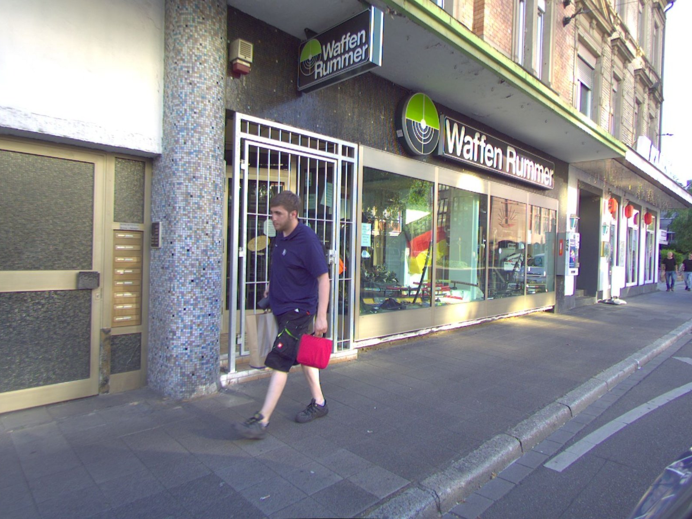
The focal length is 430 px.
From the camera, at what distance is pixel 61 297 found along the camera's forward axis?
12.1ft

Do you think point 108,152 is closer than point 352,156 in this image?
Yes

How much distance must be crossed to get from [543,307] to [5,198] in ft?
34.0

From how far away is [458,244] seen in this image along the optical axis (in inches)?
329

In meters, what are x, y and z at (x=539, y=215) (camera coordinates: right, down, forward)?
(4.90, -1.07, 11.01)

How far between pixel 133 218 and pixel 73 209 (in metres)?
0.52

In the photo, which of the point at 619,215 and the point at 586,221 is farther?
the point at 619,215

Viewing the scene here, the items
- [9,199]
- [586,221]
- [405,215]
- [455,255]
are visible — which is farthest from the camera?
[586,221]

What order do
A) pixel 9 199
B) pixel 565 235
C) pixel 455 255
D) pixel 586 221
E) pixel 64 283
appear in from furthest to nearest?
1. pixel 586 221
2. pixel 565 235
3. pixel 455 255
4. pixel 64 283
5. pixel 9 199

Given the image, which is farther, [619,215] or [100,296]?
[619,215]

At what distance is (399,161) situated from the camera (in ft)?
20.1

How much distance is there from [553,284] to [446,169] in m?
5.44

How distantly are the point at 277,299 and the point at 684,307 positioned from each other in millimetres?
13496

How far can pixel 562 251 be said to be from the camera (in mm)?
10573

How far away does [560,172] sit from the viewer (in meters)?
10.5

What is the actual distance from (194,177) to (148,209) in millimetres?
711

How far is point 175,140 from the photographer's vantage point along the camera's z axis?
3873 millimetres

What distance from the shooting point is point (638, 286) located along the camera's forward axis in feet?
54.7

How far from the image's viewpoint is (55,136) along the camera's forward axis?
3.52 metres

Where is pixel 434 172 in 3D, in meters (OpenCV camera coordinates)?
(1.39, -1.31, 6.72)

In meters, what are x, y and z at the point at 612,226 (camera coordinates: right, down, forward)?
(8.50, -1.01, 13.94)

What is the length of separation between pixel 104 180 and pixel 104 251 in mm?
644

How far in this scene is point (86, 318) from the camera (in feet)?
12.6
